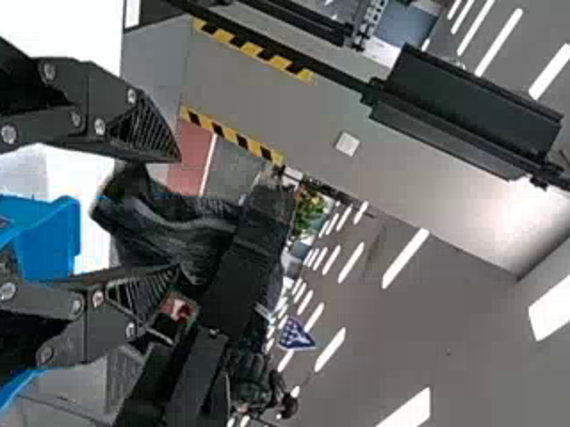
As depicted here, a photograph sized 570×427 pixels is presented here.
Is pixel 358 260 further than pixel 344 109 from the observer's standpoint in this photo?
Yes

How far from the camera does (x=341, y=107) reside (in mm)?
2419

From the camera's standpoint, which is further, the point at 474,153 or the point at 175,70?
the point at 175,70

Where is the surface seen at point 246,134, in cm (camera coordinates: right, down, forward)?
(-26.5, -55.8, 272.9)

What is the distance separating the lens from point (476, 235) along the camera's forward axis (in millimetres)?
2572

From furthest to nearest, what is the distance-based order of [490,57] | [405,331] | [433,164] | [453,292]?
[490,57] → [405,331] → [453,292] → [433,164]

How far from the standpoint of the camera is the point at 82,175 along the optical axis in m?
0.603

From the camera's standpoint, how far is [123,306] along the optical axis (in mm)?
183

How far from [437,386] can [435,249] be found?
1.632m

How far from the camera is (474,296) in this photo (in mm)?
3103

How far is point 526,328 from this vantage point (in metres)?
2.350

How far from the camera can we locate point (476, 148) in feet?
5.265

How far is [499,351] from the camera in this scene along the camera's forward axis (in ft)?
8.172

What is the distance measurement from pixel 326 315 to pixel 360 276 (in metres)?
1.117

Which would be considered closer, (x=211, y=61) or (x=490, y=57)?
(x=211, y=61)

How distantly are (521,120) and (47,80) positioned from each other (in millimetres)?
1816

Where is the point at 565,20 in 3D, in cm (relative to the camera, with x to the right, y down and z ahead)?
(287.0, -198.0, 376.2)

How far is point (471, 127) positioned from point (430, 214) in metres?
1.094

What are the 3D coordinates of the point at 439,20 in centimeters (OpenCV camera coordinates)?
(356.2, -446.9, 866.4)

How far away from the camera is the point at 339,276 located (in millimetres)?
7332

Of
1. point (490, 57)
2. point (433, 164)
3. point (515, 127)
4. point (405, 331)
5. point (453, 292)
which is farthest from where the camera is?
point (490, 57)

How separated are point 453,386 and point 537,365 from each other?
785 millimetres

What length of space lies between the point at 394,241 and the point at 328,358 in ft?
7.063
